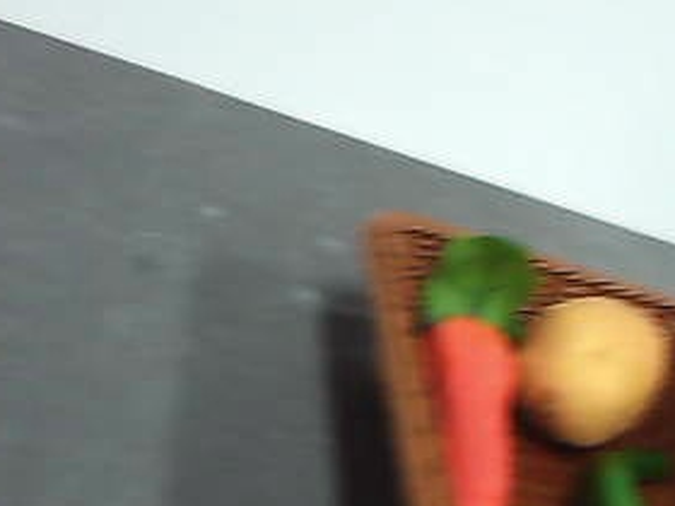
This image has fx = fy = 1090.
What's the 3D distance the spot at x=242, y=256 to the round orange fruit at x=594, y=369 in mm? No need to be exact. Write numbers in words. If it isn't there, say "null".
Answer:
One hundred ninety-seven millimetres.
I need to know: is the spot at x=34, y=20 over 300 millimetres from the camera? Reply YES or NO.
Answer:
YES.
what depth is the spot at x=56, y=83 at
Answer in mm. No need to be exact. Write numbers in words.
Answer:
Six hundred eighty millimetres.
